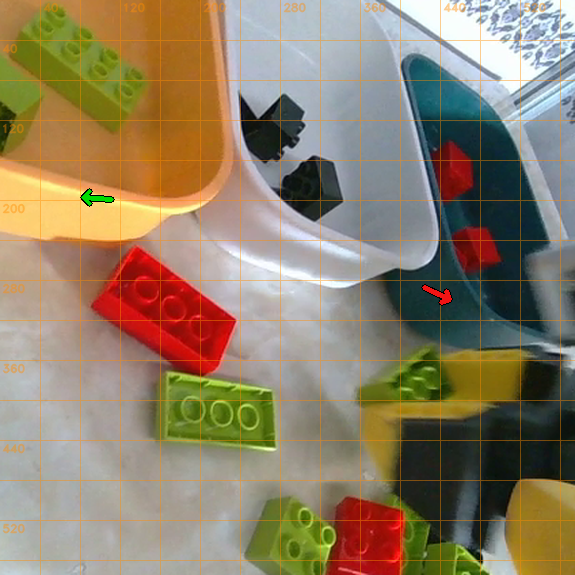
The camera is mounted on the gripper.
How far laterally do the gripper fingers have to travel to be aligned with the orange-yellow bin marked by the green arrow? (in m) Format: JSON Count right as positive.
{"right_m": -0.058}
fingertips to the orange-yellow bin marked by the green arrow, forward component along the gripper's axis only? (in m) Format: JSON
{"value_m": 0.125}
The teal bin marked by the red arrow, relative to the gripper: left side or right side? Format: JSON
{"value": "right"}
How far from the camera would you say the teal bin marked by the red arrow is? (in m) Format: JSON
{"value_m": 0.352}
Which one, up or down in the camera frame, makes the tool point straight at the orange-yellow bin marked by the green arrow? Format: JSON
{"value": "up"}
